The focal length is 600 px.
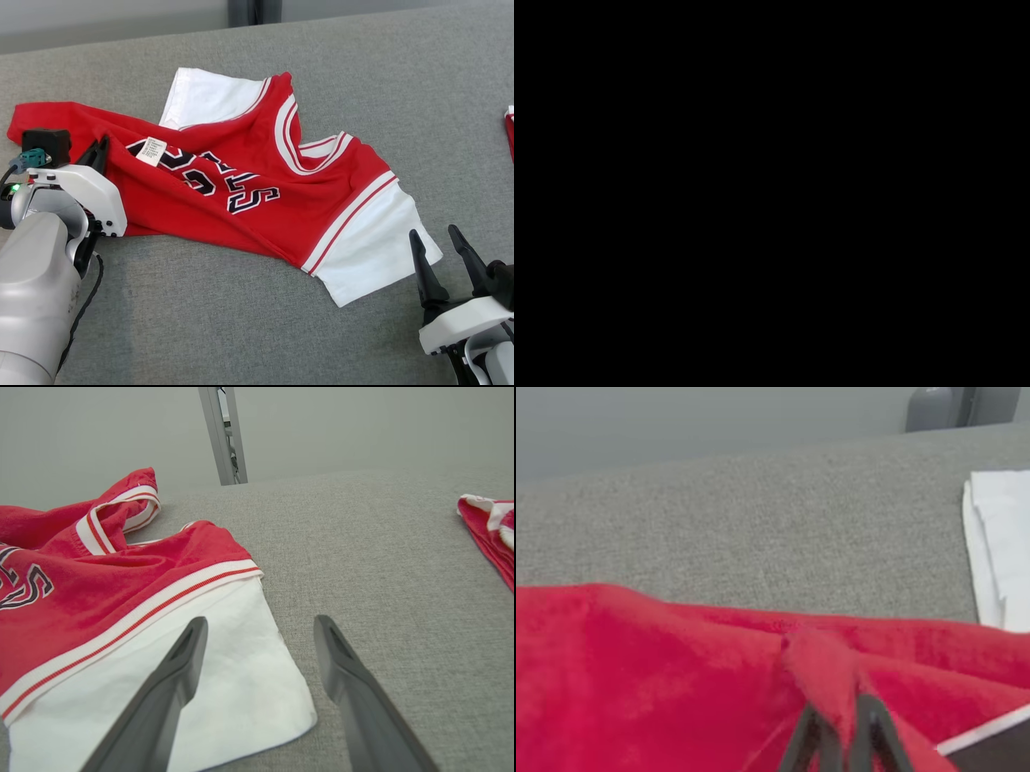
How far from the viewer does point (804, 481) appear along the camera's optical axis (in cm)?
23.7

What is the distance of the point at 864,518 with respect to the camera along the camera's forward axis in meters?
0.215

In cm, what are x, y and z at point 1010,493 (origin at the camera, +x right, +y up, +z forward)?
(8.8, 3.2, 21.9)

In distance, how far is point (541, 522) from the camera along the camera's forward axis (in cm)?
22.1

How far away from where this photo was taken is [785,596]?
184 mm

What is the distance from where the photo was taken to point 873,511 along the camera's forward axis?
0.219 metres

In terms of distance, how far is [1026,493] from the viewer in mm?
219

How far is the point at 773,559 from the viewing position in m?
0.199

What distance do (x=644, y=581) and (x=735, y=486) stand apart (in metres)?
0.061

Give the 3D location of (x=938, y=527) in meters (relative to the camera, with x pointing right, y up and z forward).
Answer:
(0.058, 0.018, 0.209)

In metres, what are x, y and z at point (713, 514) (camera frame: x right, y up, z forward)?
(-0.020, 0.022, 0.221)

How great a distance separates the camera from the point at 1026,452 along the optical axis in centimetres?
24.9

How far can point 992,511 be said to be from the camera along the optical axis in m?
0.212
